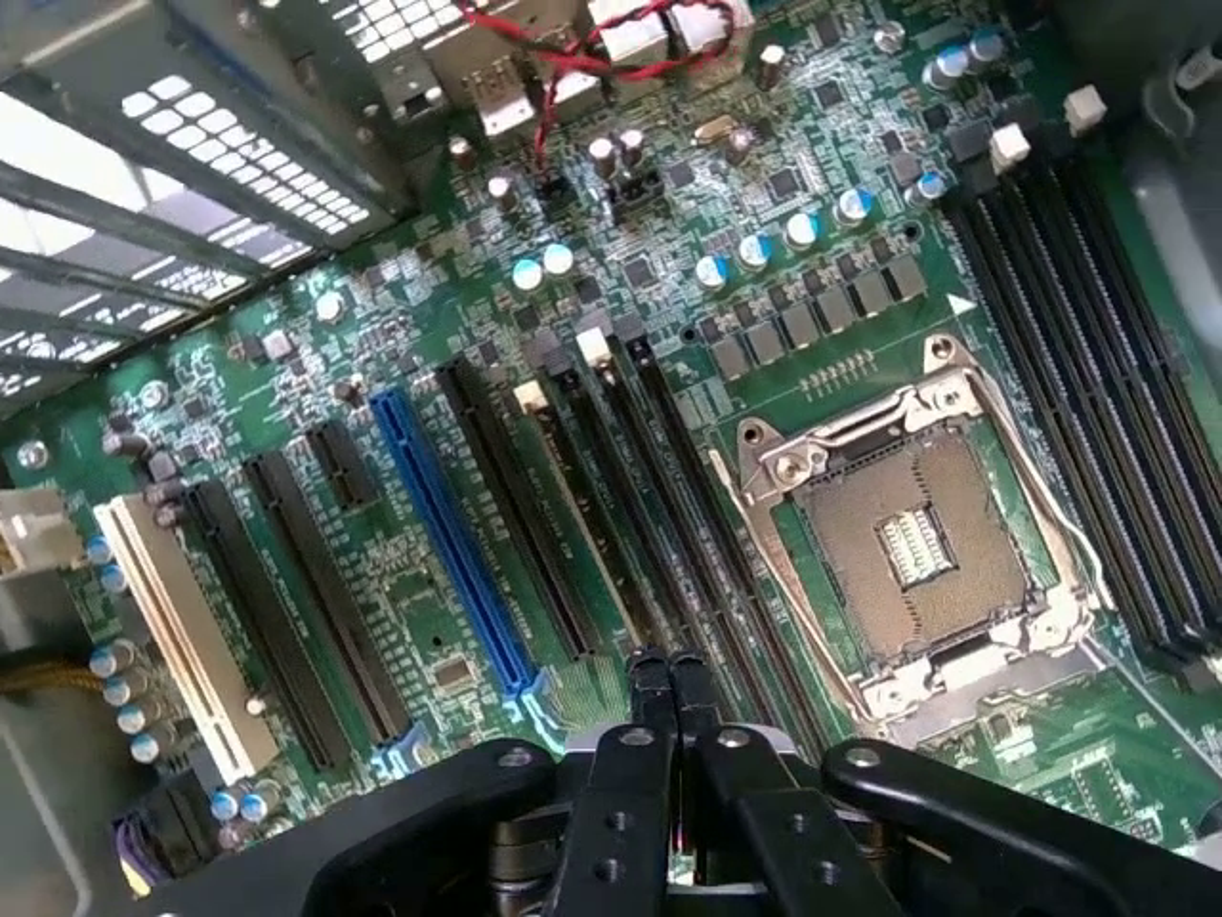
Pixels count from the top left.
Edge to edge, the open CPU socket @ 905,543 spans 8 centimetres.
Relative to the camera, the open CPU socket @ 905,543 sits at a depth of 21 centimetres.
